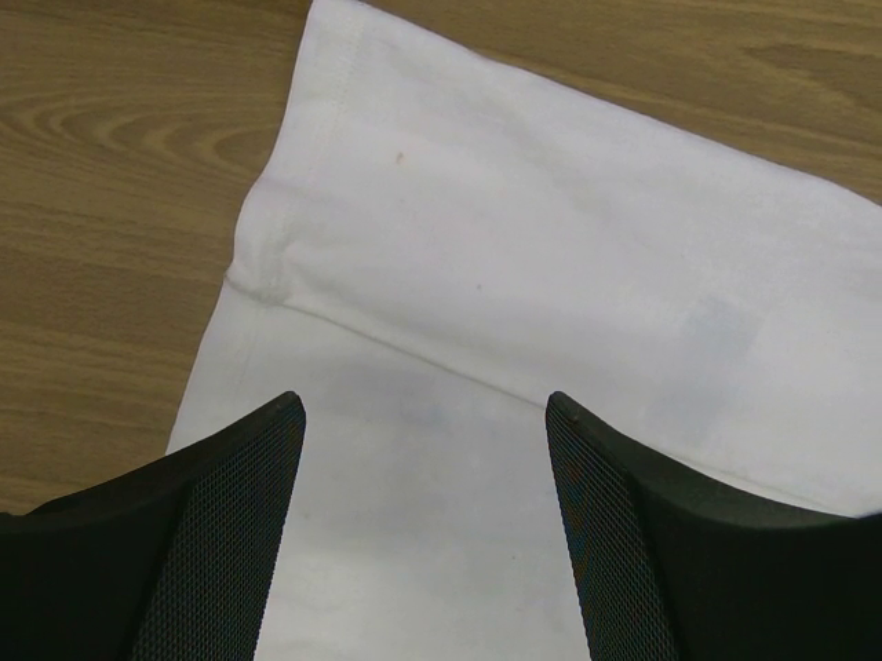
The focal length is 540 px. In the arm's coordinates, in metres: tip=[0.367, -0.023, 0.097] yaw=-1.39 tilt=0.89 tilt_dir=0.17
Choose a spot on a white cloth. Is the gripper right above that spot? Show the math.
White cloth: pixel (473, 240)
Going straight down, the gripper lands at: (427, 384)
Error right in the picture ~ 0.019 m
Error up in the picture ~ 0.060 m
Picture right, in the arm's axes = (cos(yaw), sin(yaw)) = (cos(-1.39), sin(-1.39)) = (0.180, -0.984)
Picture up, in the arm's axes = (-sin(yaw), cos(yaw)) = (0.984, 0.180)
Move = error right * picture right + error up * picture up = 0.019 * (0.180, -0.984) + 0.060 * (0.984, 0.180) = (0.062, -0.008) m
Target = tip + move = (0.367, -0.023) + (0.062, -0.008) = (0.429, -0.031) m
Length of the move = sqrt(0.062**2 + (-0.008)**2) = 0.063 m
Lined up (within 0.02 m)? 0.063 >= 0.02, so no
